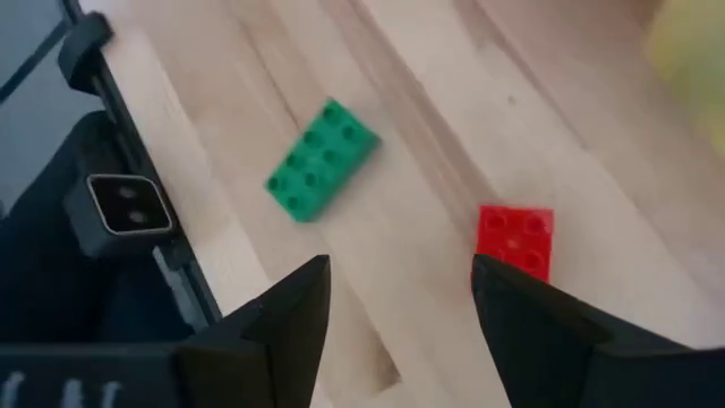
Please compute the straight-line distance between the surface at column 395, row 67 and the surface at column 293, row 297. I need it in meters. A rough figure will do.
About 0.16 meters
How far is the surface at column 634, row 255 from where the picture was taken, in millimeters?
About 163 millimeters
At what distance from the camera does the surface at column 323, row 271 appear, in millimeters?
About 92 millimeters
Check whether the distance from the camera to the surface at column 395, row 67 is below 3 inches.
No
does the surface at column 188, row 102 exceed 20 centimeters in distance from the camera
Yes
